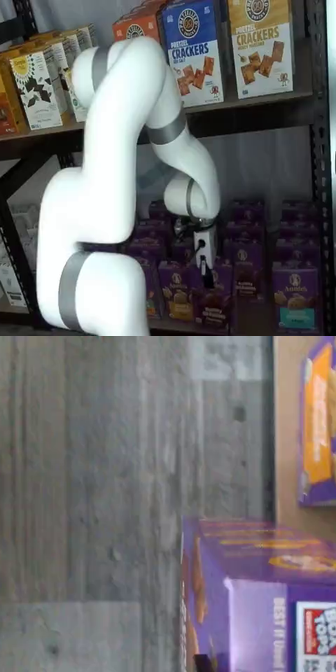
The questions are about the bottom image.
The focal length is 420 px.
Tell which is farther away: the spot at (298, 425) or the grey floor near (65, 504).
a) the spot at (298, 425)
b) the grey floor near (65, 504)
b) the grey floor near (65, 504)
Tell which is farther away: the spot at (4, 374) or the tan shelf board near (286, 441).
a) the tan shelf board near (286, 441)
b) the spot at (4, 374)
b) the spot at (4, 374)
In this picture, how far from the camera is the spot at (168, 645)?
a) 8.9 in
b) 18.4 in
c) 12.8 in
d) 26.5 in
b) 18.4 in
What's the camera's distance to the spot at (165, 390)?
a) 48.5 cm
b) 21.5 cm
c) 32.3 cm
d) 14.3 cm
a) 48.5 cm
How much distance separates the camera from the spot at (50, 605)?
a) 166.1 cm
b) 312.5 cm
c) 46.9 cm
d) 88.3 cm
c) 46.9 cm
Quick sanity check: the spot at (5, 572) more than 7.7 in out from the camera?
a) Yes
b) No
a) Yes
